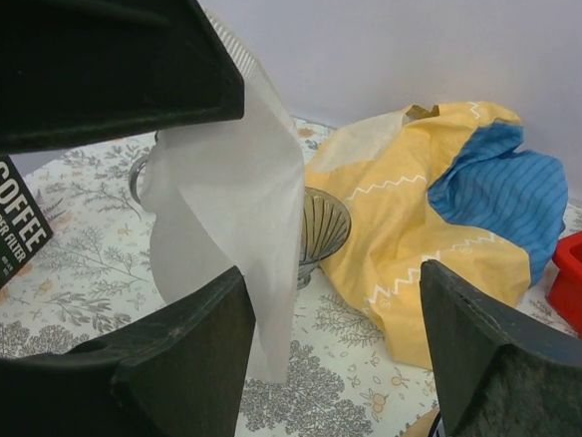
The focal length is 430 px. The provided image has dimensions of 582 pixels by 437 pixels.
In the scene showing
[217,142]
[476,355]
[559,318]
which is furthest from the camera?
[559,318]

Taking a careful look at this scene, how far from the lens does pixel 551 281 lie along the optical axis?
44.6 cm

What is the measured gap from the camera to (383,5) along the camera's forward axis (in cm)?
56.2

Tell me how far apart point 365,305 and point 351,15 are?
42.2cm

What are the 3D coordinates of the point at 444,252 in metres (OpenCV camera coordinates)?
(0.143, 0.032, 0.388)

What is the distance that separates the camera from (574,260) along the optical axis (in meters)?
0.37

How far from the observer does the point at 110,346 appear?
78 mm

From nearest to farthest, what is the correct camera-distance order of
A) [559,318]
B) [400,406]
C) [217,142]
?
[217,142]
[400,406]
[559,318]

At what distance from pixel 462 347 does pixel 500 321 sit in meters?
0.01

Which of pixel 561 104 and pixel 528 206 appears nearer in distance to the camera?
pixel 528 206

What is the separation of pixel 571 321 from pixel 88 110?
0.47 metres

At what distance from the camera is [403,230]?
0.42 m

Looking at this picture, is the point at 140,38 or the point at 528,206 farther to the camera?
the point at 528,206

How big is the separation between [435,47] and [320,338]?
407 mm

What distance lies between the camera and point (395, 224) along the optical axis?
1.337ft

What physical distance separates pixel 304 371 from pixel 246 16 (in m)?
0.55

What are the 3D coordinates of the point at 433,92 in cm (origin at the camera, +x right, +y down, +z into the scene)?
(20.3, -18.0, 59.6)

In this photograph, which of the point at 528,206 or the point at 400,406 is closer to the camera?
the point at 400,406

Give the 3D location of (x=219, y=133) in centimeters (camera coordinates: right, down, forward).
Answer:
(-2.3, -2.8, 14.5)

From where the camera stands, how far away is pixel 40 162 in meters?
0.66

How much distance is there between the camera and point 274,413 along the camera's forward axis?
367mm

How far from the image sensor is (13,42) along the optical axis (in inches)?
2.95

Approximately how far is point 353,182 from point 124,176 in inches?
12.73
